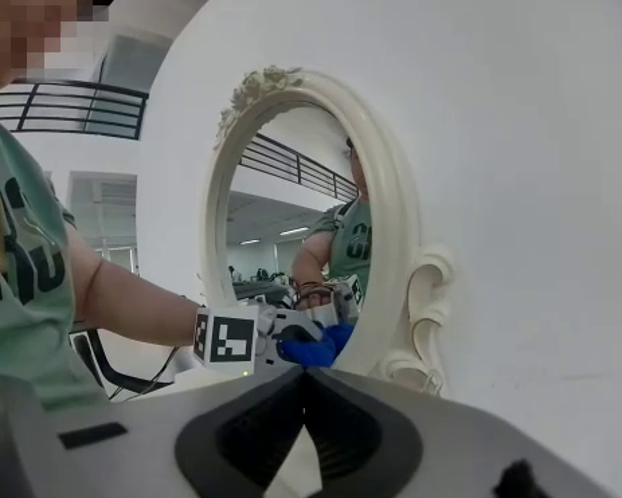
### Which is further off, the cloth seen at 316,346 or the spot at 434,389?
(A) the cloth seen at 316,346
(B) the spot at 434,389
(A)

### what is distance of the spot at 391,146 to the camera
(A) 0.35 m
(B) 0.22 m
(B)

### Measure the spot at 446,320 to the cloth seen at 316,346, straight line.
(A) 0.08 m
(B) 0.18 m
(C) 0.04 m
(B)

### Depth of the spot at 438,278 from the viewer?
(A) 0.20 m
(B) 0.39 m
(A)

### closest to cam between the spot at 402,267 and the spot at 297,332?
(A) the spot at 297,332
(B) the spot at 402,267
(B)

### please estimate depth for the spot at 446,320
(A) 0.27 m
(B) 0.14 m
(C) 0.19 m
(C)

